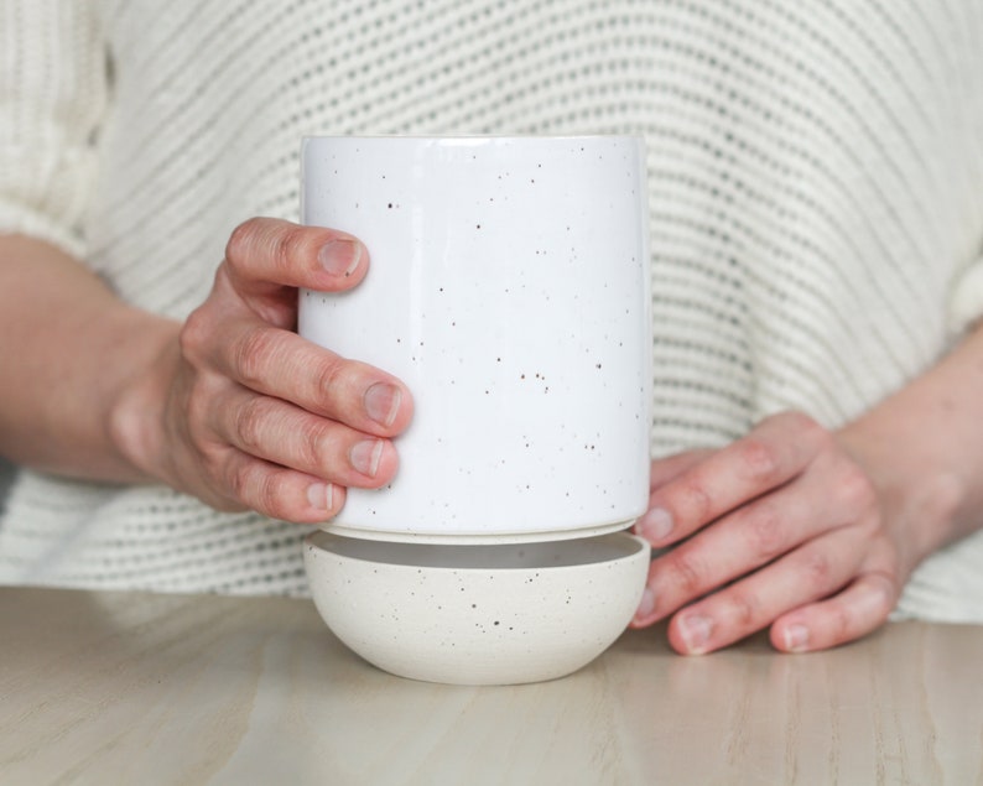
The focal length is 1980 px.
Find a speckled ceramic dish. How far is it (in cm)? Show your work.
Pixel: (478, 604)
Edge pixels: (315, 602), (636, 604)
Size in the image = √((636 - 315)² + (604 - 602)²) = 321 px
True size ≈ 10.6 cm
Distance from the camera = focal length × true size / size in the image = 1980 × 10.6 / 321 = 65.4 cm
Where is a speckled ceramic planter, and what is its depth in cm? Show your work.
Pixel: (497, 329)
Edge pixels: (452, 140), (541, 537)
Size in the image = √((541 - 452)² + (537 - 140)²) = 407 px
True size ≈ 12.7 cm
Distance from the camera = focal length × true size / size in the image = 1980 × 12.7 / 407 = 61.8 cm
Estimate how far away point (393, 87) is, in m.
0.862
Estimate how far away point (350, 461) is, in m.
0.623
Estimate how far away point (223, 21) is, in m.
0.887
